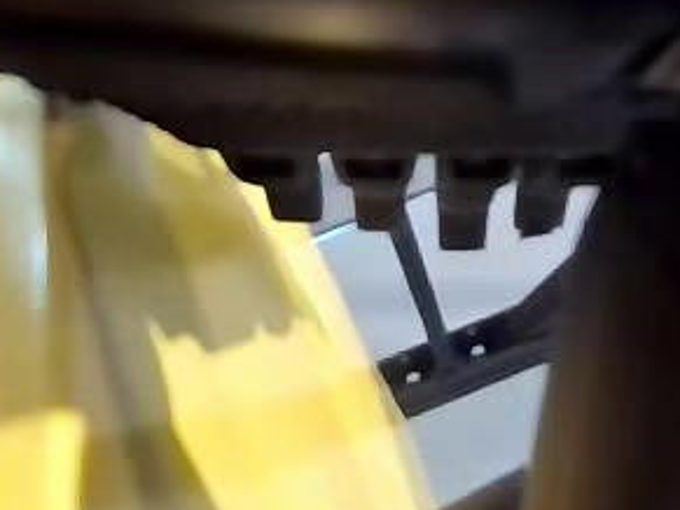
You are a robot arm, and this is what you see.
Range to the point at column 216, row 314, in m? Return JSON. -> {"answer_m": 0.126}
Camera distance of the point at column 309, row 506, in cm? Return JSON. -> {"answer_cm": 11.9}
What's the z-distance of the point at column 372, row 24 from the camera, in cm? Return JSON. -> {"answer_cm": 5.2}
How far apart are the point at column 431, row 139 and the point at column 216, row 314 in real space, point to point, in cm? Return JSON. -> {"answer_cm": 7.1}
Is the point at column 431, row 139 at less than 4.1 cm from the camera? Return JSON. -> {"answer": false}
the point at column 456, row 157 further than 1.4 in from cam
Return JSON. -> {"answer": true}
